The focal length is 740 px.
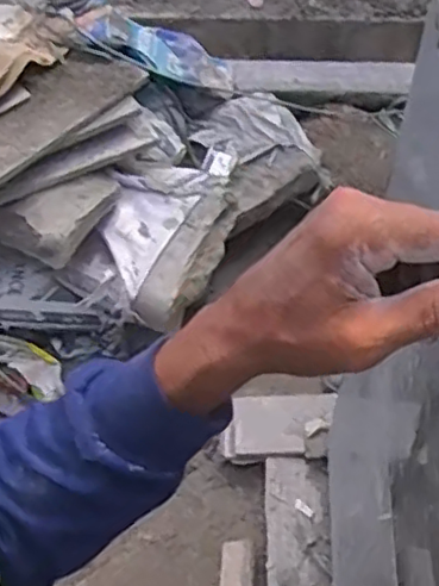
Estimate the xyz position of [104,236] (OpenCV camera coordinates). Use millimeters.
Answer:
(-262, -128, 1693)

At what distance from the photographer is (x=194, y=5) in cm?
251.1

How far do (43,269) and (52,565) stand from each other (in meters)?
1.325

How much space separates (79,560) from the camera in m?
0.444

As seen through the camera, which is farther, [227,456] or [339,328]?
[227,456]

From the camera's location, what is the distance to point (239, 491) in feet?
5.141

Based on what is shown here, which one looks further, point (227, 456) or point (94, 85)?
point (94, 85)

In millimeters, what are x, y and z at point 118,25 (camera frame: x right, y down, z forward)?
(-266, -704, 1971)

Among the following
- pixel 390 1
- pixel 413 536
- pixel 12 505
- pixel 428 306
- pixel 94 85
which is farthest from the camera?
pixel 390 1

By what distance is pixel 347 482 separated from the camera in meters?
1.470

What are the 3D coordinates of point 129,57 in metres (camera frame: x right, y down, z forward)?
(-0.216, -0.561, 1.785)

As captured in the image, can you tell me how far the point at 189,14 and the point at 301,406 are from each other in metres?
1.501

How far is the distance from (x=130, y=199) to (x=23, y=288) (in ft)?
1.054

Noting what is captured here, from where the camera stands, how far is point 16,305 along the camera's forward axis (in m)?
1.738

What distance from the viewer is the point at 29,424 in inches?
16.32

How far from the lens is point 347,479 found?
4.834 feet

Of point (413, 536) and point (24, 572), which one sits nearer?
point (24, 572)

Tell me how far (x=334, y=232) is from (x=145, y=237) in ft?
4.662

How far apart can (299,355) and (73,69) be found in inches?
61.30

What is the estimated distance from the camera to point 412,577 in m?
1.331

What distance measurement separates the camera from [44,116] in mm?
1626

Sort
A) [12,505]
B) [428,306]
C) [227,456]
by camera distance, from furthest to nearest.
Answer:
[227,456]
[12,505]
[428,306]

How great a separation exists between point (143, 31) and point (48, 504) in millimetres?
1801
